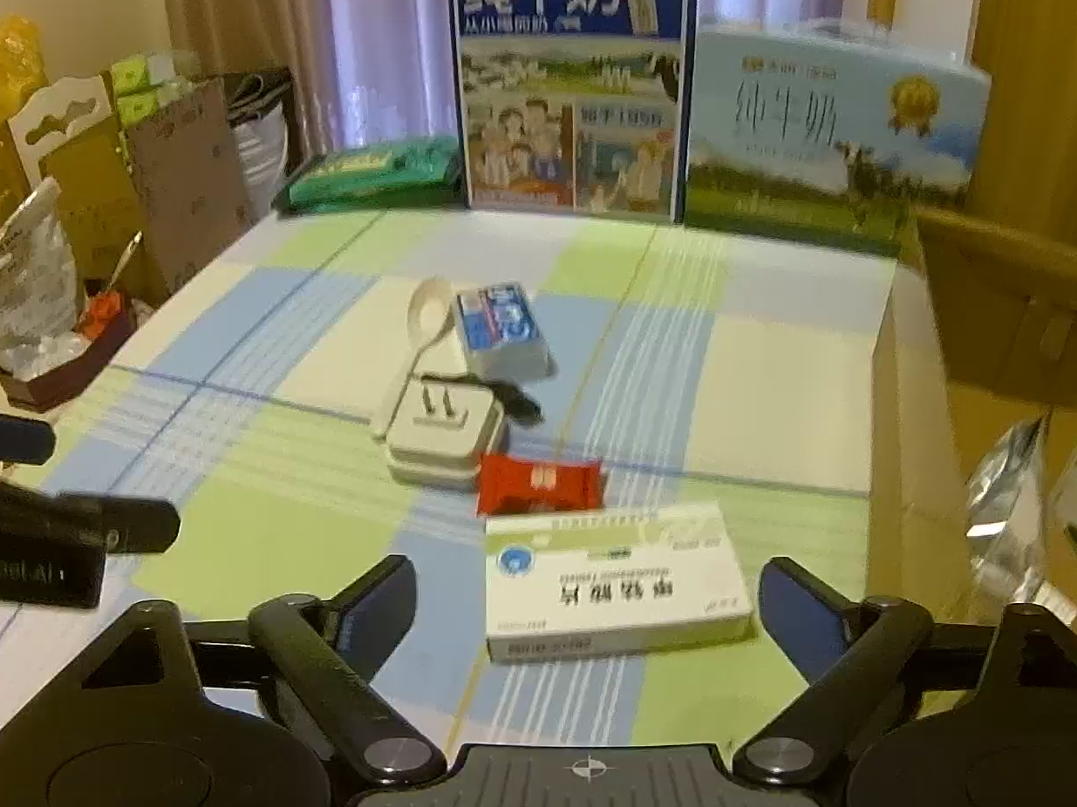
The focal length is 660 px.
> Which of the cardboard box at <1016, 331> and the medicine box at <615, 582> is the camera farther from? Format: JSON
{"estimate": "cardboard box"}
> Actual length of the medicine box at <615, 582>, please. Measure in m. Format: JSON
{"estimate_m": 0.120}
> From this vantage point, how far off is the tabletop at <789, 375> (m)? Format: JSON
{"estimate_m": 0.451}
